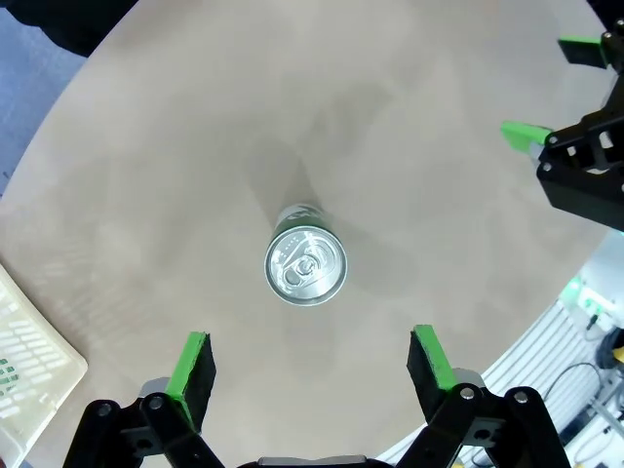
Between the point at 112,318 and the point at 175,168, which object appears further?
the point at 112,318

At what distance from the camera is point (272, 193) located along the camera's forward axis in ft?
1.110

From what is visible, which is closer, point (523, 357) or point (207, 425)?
point (207, 425)

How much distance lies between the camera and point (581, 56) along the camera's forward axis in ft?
0.568

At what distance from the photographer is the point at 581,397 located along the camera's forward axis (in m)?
0.602

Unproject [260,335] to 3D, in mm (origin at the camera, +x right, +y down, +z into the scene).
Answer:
(-54, 103, 370)

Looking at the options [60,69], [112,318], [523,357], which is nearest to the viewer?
[112,318]

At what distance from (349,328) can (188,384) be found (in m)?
0.285

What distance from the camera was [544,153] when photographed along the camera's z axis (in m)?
0.158

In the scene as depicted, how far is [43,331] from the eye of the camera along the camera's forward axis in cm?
33.8

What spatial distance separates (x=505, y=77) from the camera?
12.68 inches

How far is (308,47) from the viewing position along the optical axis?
0.309 meters

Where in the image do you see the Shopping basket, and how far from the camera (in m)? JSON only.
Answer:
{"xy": [29, 391], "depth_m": 0.264}

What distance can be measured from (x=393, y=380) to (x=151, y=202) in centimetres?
33.7

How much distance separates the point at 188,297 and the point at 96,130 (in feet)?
0.678

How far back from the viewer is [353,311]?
369 millimetres

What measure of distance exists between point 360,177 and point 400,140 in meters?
0.055

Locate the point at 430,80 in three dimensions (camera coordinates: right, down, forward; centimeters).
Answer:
(12.2, -16.3, 32.1)
